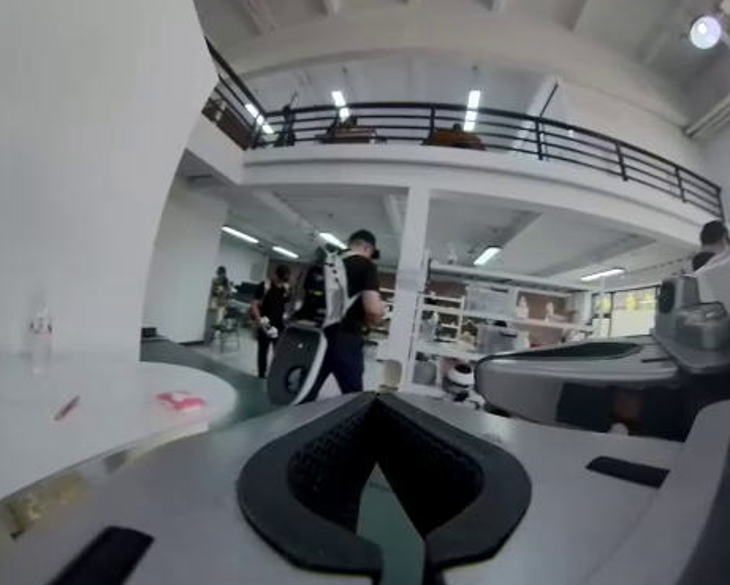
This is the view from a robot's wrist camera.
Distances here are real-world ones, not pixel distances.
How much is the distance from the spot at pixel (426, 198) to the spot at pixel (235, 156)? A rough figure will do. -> 245 cm
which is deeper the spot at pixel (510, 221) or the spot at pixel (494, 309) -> The spot at pixel (510, 221)
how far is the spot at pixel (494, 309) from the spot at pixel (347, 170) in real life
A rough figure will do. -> 214 cm
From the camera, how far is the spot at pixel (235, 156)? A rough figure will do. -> 256 cm
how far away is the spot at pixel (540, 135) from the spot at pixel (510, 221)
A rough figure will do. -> 120 cm
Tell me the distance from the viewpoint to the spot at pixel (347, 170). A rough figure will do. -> 244 cm
